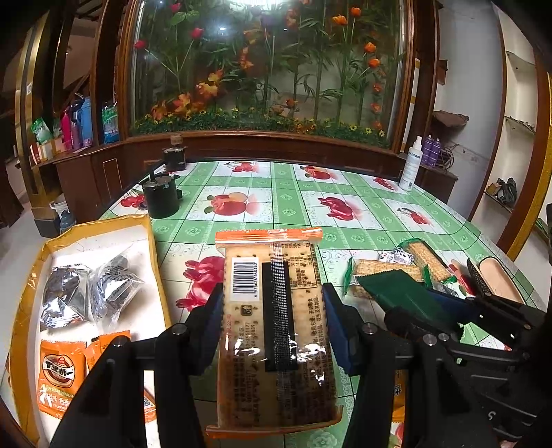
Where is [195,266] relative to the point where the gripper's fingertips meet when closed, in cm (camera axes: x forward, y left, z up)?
(11.1, 9.5, -0.7)

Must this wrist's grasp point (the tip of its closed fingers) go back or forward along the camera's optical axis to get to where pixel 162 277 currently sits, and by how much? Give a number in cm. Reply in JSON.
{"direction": "forward", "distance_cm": 8.9}

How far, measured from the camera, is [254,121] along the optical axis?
1.14 m

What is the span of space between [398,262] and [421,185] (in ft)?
4.29

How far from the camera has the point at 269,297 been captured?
105 millimetres

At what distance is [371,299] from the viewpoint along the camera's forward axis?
0.22m

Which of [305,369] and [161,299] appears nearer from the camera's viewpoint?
[305,369]

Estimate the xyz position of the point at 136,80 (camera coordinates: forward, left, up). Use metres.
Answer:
(0.854, 0.865, 0.949)

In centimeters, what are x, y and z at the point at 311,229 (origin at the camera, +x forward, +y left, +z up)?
(14.0, -2.5, 0.1)

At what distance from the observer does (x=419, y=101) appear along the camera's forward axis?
1.08 metres

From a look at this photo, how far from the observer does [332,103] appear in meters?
1.12

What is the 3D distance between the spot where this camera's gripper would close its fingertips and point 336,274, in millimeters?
145

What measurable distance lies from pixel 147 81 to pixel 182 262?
4.385ft

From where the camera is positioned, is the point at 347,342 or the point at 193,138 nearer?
the point at 347,342

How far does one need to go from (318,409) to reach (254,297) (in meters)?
0.07

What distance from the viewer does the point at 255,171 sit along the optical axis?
0.52 m

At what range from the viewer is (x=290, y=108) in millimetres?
1118

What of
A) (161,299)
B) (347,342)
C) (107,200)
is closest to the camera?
(347,342)

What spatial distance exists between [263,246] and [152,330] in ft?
0.47

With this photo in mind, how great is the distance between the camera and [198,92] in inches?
37.82

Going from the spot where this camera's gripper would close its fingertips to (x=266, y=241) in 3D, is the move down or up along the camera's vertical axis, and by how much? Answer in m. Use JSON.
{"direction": "up", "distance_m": 0.029}

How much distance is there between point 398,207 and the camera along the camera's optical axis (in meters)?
0.43

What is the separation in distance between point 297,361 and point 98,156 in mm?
1475

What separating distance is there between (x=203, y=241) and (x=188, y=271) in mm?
60

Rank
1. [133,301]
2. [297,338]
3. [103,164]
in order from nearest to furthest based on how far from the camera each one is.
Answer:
1. [297,338]
2. [133,301]
3. [103,164]

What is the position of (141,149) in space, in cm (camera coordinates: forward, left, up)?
(104.9, 82.1, 50.9)
